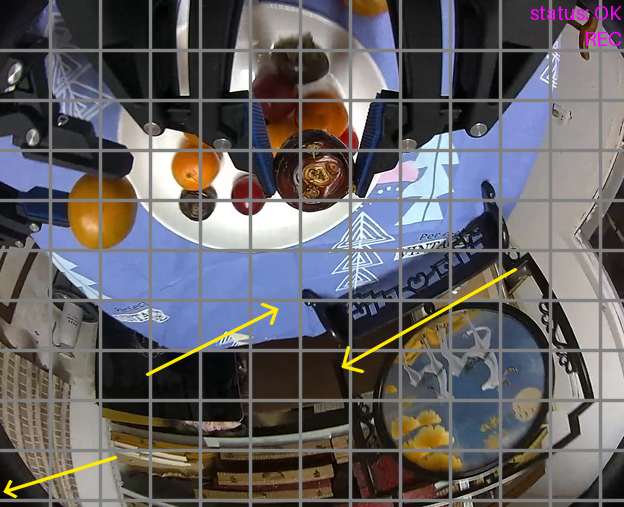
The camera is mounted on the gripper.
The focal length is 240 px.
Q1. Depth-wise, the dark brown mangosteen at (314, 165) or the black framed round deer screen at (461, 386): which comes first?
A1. The dark brown mangosteen.

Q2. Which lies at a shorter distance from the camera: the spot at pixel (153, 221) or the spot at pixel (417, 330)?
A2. The spot at pixel (153, 221), I think.

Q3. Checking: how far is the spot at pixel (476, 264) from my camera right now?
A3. Roughly 34.2 cm.

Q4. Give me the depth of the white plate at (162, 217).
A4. 22.2 cm from the camera.

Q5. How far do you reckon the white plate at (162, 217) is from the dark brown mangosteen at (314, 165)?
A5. Around 20.1 cm.

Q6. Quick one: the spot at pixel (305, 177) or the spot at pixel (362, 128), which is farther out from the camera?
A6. The spot at pixel (362, 128) is further away.

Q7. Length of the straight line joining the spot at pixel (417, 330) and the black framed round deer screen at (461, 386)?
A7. 12.5 cm

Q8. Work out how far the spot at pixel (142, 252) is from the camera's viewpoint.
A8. The spot at pixel (142, 252) sits about 28.6 cm away.

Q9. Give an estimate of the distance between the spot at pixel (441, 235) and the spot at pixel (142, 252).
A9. Estimated: 48.4 cm.

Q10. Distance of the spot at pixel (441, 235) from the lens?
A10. About 38.6 cm.

